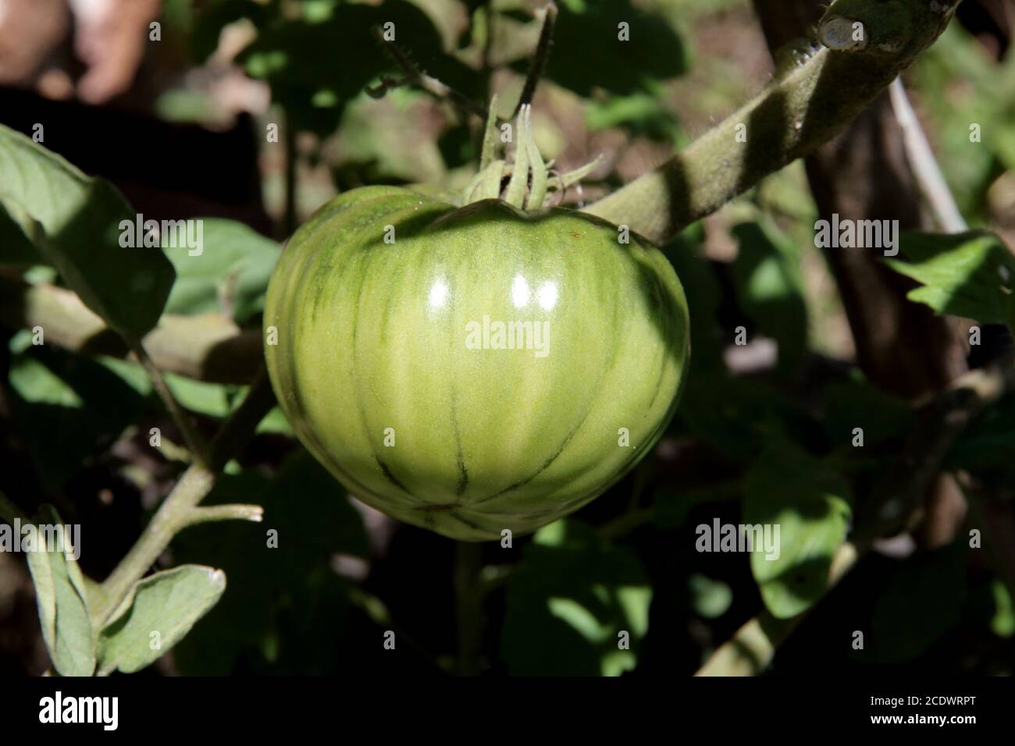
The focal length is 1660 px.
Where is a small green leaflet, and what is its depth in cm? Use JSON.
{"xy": [798, 525], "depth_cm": 40.1}
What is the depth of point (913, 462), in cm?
44.0
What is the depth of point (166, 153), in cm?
59.4
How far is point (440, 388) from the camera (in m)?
0.305
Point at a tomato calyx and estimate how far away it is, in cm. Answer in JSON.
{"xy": [520, 169], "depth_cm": 32.9}
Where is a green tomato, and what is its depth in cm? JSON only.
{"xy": [474, 354], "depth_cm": 30.5}
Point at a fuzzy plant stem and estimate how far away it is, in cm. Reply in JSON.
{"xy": [188, 503], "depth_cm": 36.3}
